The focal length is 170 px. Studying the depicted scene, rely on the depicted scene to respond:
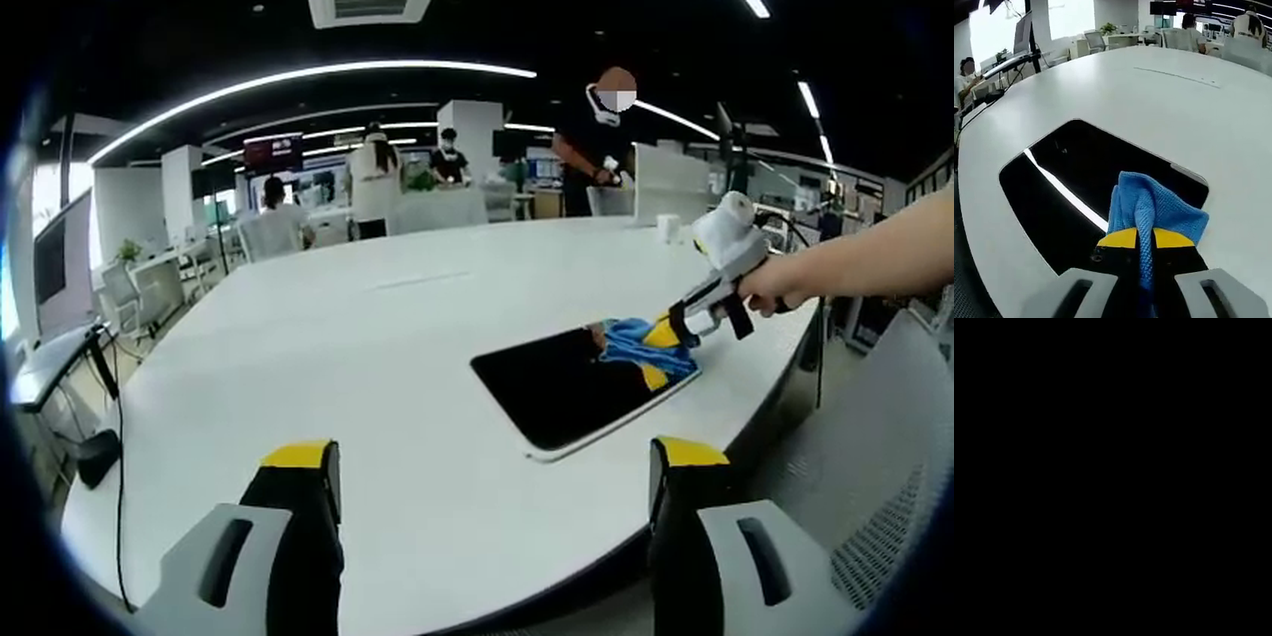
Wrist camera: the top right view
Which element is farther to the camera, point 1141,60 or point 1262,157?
point 1141,60

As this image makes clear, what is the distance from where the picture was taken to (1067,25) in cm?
373.2

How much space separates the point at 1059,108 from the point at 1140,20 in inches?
274.10

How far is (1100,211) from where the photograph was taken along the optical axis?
144 millimetres

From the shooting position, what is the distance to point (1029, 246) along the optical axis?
0.420 ft

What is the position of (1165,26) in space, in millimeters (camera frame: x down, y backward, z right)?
(-3055, -2779, 1084)

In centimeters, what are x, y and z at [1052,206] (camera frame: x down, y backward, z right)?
(4.7, -15.3, -6.1)

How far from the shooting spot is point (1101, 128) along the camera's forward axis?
0.806ft

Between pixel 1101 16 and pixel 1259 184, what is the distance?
6.360 meters

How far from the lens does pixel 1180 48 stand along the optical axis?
167.6cm

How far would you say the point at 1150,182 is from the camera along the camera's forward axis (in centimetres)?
12.7

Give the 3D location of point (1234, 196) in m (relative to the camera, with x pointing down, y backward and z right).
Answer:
(0.040, -0.135, 0.123)

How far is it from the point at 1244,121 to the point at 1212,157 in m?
0.143

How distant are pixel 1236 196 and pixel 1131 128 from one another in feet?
0.542

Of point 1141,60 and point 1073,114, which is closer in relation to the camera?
point 1073,114

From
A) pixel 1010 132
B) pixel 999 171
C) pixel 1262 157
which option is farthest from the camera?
pixel 1010 132

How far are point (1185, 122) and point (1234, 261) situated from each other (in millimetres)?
206

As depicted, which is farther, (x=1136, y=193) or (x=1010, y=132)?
(x=1010, y=132)

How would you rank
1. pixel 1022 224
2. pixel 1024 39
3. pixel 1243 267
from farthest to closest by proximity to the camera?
pixel 1024 39 > pixel 1022 224 > pixel 1243 267

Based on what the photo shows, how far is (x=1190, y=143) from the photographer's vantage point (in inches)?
7.86

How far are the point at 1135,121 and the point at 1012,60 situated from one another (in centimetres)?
77.4

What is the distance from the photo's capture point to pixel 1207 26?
342.0cm

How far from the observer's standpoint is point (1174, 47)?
1728 millimetres
